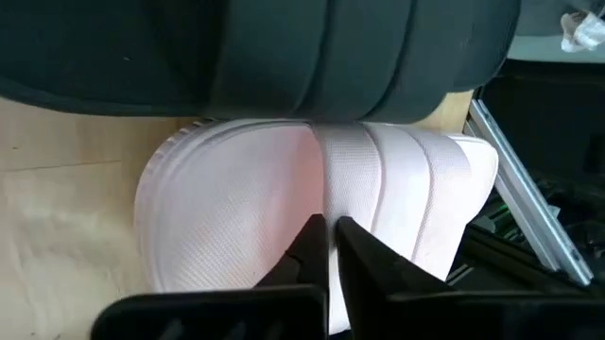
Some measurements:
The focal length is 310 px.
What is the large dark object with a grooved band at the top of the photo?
It is a slide-style slipper.
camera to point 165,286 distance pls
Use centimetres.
9.8 centimeters
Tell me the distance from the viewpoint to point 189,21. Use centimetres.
6.8 centimeters
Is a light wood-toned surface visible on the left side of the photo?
Yes, it is visible.
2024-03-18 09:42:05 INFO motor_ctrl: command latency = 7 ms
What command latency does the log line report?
The log line reports a command latency of 7 ms.
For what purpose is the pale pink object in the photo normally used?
It is normally worn on the foot as casual footwear.
